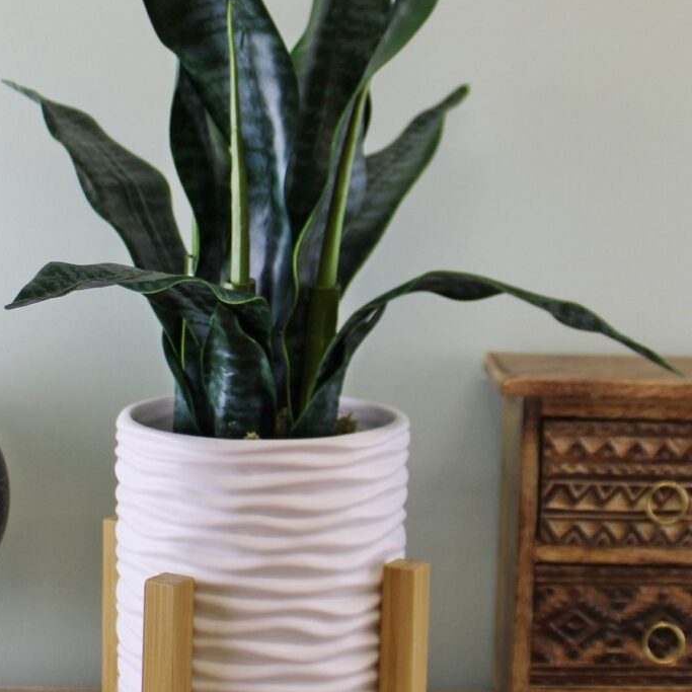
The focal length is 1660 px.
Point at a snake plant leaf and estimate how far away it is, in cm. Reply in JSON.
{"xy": [454, 292], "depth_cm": 83.6}
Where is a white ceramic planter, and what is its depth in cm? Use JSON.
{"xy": [265, 565], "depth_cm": 80.7}
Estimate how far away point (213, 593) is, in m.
0.811
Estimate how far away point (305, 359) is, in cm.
85.8
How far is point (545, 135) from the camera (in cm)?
100.3
